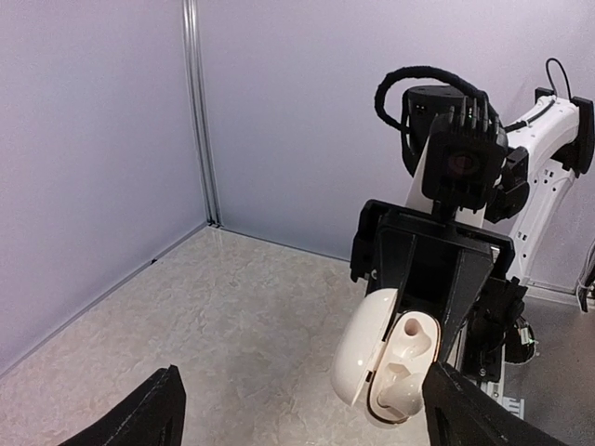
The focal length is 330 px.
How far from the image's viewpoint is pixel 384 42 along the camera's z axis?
22.33 inches

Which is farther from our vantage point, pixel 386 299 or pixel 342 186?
pixel 342 186

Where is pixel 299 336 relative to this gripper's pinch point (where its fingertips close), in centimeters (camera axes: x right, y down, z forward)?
(0.1, 14.8, 45.9)

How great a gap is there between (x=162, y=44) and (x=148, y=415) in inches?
33.08

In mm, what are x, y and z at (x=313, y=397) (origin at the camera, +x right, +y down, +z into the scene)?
(23, 258, 442)

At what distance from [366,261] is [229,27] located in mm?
745

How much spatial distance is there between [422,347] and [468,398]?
0.191ft

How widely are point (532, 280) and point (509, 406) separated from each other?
1.157 ft

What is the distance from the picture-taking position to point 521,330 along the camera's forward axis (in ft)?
1.632

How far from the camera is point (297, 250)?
31.45 inches

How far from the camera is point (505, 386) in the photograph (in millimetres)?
409

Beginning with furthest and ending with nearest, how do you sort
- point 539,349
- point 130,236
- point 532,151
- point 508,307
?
point 130,236, point 539,349, point 508,307, point 532,151

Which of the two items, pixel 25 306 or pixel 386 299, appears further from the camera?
pixel 25 306

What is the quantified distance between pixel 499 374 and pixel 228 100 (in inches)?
33.32

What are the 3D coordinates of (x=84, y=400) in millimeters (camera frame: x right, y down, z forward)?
(-355, 294, 407)

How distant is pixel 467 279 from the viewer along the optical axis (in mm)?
149

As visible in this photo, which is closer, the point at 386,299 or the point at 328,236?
the point at 386,299

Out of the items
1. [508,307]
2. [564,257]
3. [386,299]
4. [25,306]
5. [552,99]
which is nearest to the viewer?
[386,299]

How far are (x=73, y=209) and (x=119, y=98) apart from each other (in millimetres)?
263

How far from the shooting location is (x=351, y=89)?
64.4cm

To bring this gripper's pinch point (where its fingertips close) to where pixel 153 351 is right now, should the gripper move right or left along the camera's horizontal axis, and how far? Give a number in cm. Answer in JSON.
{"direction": "left", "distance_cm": 26.0}

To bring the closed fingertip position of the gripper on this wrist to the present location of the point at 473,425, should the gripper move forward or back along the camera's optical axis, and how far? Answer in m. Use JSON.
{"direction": "back", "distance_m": 0.032}

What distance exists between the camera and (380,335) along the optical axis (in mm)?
123

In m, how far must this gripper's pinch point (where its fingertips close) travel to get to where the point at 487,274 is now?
0.114

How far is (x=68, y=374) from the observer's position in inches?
17.67

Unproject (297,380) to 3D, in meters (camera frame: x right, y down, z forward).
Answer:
(-0.001, 0.244, 0.471)

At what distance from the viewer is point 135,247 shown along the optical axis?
0.751 m
